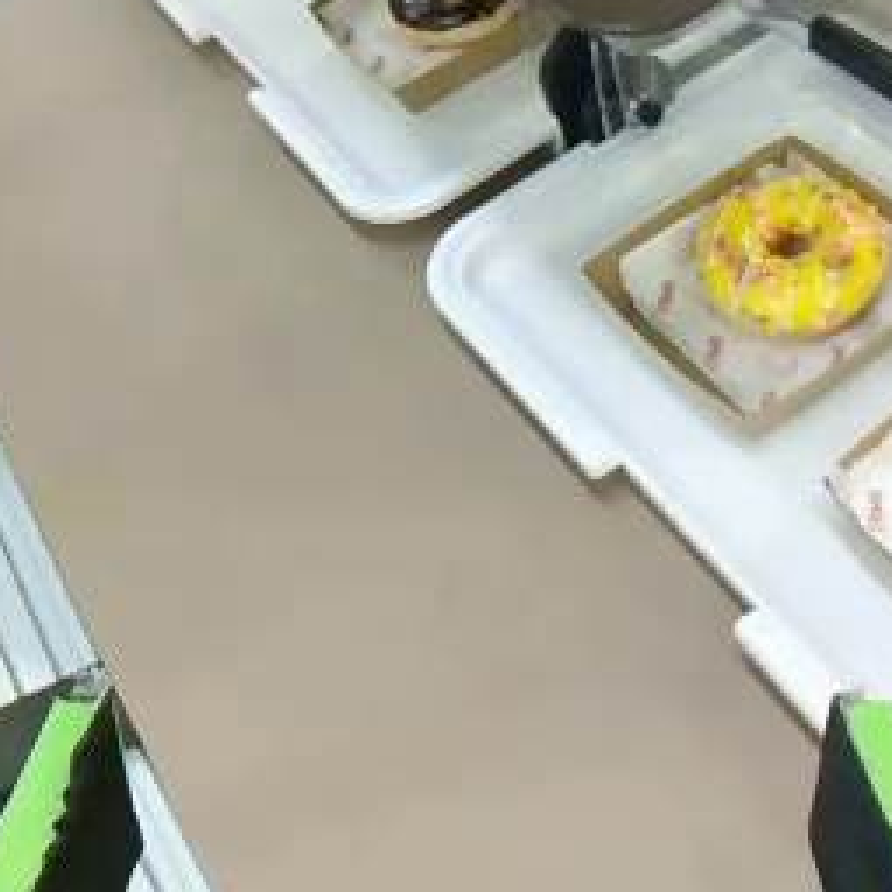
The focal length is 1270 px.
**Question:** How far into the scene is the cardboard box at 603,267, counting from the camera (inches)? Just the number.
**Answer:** 25

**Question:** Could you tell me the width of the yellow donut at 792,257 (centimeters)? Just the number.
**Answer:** 9

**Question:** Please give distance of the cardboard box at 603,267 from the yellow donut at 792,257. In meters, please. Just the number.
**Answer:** 0.10

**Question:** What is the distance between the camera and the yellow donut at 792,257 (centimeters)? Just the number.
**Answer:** 60

